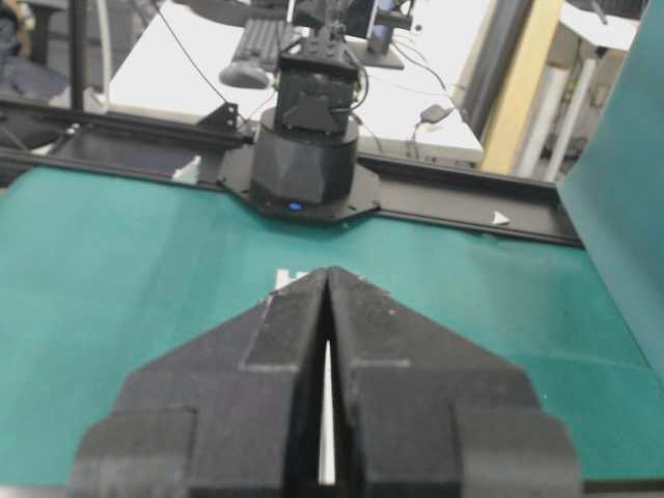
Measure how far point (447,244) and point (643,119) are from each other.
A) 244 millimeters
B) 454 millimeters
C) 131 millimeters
A) 244 millimeters
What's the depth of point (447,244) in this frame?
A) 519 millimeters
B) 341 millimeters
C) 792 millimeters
C) 792 millimeters
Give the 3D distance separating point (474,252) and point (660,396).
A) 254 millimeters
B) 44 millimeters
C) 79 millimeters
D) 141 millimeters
A) 254 millimeters
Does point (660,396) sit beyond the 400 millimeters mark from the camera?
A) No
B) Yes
B) Yes
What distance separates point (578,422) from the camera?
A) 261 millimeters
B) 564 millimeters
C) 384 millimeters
B) 564 millimeters
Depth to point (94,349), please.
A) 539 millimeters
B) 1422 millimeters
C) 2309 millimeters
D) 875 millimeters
A) 539 millimeters
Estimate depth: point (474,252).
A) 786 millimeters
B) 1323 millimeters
A) 786 millimeters
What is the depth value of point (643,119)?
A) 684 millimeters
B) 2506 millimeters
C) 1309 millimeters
A) 684 millimeters
